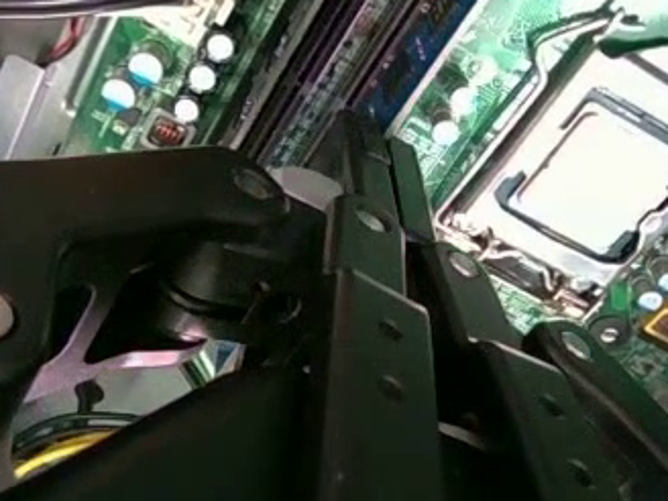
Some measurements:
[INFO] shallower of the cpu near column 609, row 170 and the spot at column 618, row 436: spot at column 618, row 436
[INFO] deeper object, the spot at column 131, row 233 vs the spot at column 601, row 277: spot at column 601, row 277
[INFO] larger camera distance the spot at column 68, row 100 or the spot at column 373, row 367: spot at column 68, row 100
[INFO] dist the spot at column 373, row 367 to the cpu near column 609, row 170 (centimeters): 13
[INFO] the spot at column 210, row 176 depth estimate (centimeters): 11
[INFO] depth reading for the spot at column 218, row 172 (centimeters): 12
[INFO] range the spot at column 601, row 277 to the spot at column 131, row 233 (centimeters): 15
